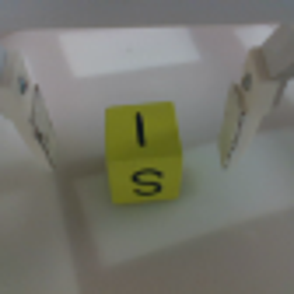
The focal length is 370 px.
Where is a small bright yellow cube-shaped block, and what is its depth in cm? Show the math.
Pixel: (145, 148)
Opposite edges: (143, 106), (143, 201)
Size in the image = 201 - 106 = 95 px
Actual size ≈ 4.4 cm
Distance = focal length · actual size / size in the image = 370 · 4.4 / 95 = 17.1 cm
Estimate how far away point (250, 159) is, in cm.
20.2
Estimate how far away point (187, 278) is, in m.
0.157
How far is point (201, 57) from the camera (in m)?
0.262
